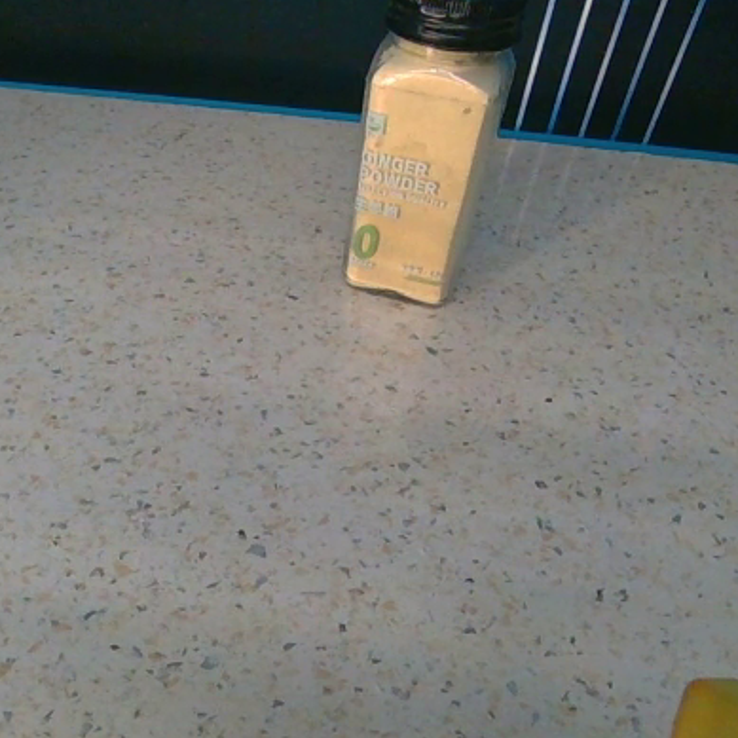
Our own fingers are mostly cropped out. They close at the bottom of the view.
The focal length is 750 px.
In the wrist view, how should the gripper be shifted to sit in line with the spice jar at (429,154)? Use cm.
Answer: right by 4 / up by 5
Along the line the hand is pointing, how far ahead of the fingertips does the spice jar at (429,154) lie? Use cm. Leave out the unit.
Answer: 19
